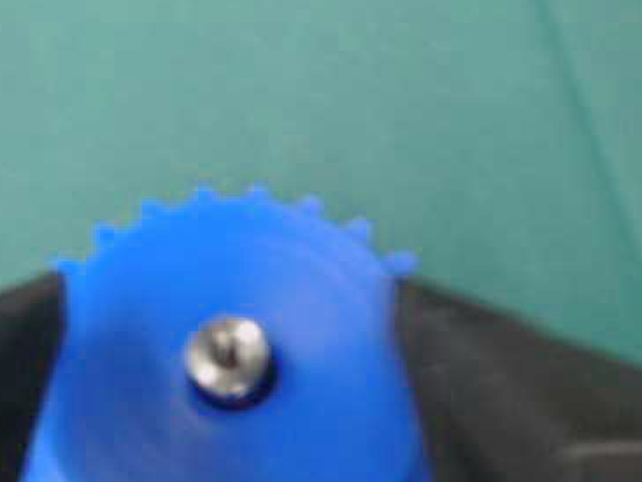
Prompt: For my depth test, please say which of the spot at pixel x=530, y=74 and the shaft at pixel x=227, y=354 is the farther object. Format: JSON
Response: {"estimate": "spot at pixel x=530, y=74"}

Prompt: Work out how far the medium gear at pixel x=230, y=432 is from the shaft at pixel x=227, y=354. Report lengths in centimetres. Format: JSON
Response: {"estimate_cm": 1.1}

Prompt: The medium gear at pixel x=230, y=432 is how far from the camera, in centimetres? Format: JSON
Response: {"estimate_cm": 16.4}

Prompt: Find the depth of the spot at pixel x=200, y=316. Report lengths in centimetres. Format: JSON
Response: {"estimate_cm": 17.2}

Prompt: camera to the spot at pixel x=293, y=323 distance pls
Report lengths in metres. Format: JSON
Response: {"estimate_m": 0.173}

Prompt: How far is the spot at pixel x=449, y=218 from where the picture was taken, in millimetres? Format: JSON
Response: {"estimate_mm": 232}

